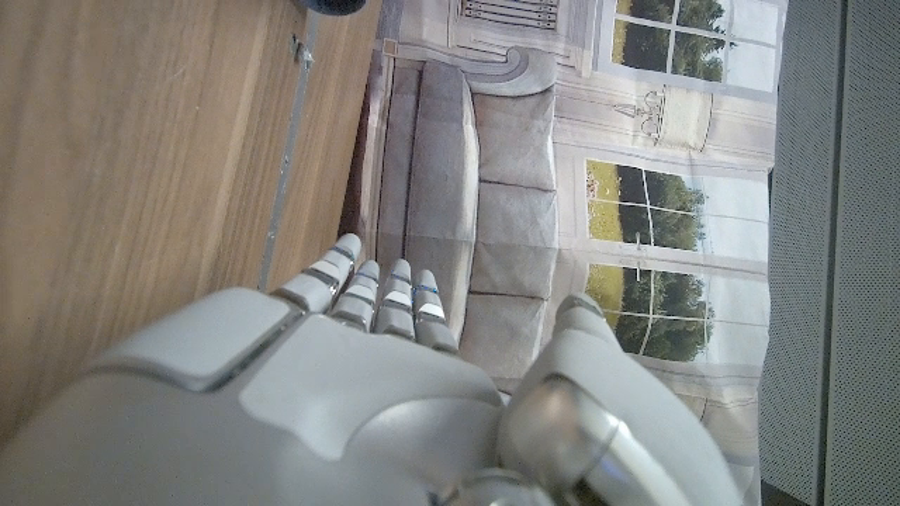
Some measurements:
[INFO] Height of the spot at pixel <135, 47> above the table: 0.0cm
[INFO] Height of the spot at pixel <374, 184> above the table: 4.8cm
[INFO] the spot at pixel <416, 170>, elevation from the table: 11.5cm
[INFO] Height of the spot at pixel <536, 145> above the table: 32.8cm
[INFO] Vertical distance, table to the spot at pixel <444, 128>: 15.0cm
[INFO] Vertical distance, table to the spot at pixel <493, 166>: 25.0cm
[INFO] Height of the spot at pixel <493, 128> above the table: 24.1cm
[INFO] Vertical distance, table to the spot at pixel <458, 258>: 21.6cm
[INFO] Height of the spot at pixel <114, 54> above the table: 0.0cm
